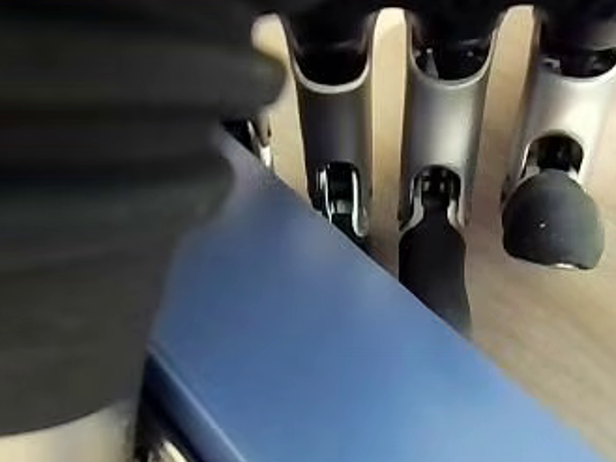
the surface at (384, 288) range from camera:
108 mm.
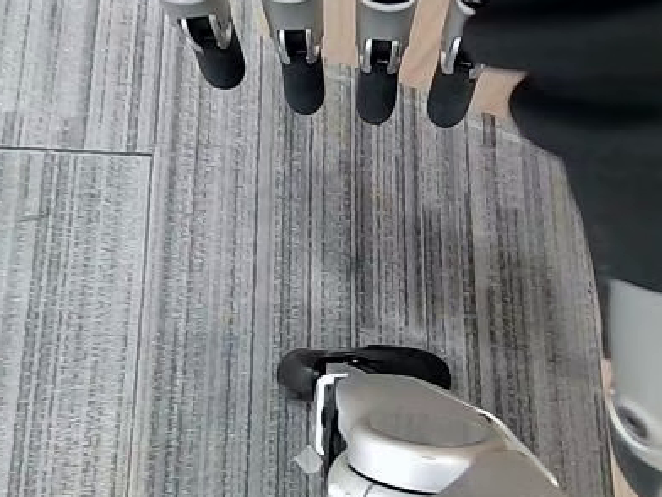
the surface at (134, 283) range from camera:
589 mm.
